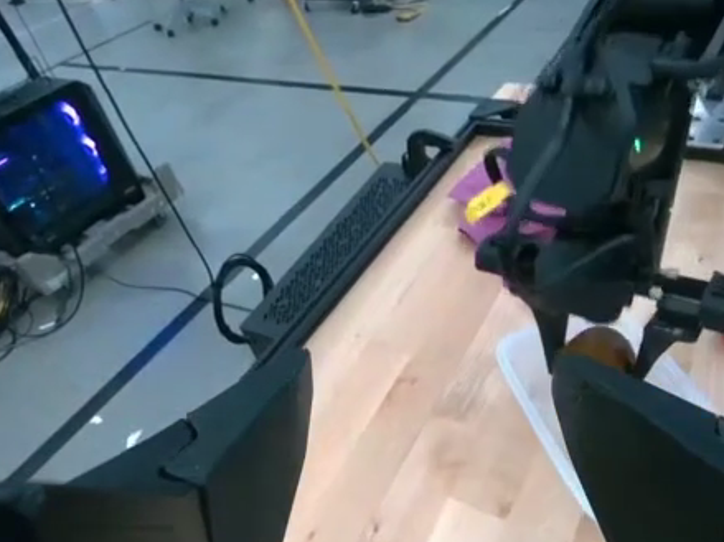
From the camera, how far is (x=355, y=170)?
2.48m

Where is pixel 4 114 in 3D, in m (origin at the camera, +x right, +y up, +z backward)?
(-1.228, 0.538, -1.894)

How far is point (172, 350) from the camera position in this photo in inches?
70.24

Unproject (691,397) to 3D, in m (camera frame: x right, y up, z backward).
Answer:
(0.239, -0.092, -0.371)

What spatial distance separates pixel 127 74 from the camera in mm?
4198

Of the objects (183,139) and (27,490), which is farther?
(183,139)

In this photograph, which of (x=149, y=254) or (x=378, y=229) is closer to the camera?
(x=378, y=229)

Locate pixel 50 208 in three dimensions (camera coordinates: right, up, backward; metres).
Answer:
(-1.177, 0.236, -2.072)

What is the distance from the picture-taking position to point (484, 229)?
2.039 feet

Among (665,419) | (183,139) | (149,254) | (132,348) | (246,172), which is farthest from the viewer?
(183,139)

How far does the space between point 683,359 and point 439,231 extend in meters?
0.30

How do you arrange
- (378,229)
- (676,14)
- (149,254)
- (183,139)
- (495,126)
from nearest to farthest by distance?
(676,14)
(378,229)
(495,126)
(149,254)
(183,139)

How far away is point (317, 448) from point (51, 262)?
195.9cm

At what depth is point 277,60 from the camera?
3.80 meters

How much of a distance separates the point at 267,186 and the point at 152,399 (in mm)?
1198

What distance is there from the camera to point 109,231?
2.19 metres

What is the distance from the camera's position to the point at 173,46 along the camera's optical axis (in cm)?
454.3

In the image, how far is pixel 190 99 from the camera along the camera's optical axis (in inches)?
140.12

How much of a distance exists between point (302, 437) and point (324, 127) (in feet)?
9.51

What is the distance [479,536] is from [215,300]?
4.297 ft

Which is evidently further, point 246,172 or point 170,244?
point 246,172

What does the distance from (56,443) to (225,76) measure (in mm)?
2861

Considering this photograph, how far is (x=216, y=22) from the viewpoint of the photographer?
485.7cm
